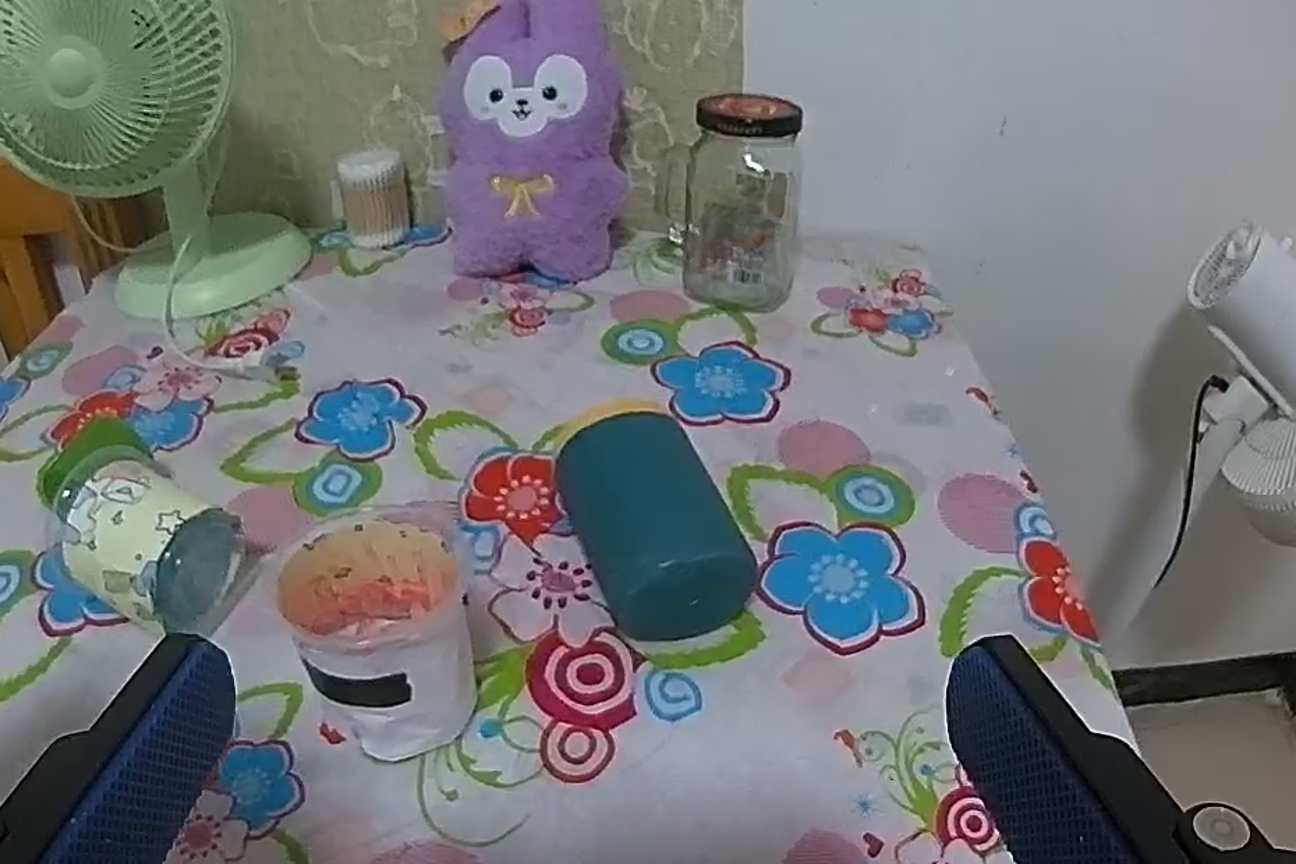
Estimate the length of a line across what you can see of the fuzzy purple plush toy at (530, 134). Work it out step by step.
Physical size ≈ 12.4 cm
Endpoints: (448, 139), (613, 130)
Apparent size = sqrt((613 - 448)^2 + (139 - 130)^2) = 165 px
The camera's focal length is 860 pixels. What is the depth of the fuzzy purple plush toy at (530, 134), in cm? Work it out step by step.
Depth = focal length * physical size / apparent size = 860 * 12.4 / 165 = 64.6 cm
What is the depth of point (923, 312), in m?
0.60
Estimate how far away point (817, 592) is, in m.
0.38
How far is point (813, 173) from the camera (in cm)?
68.6
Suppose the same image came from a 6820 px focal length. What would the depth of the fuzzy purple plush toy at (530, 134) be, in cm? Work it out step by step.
Depth = focal length * physical size / apparent size = 6820 * 12.4 / 165 = 512.5 cm
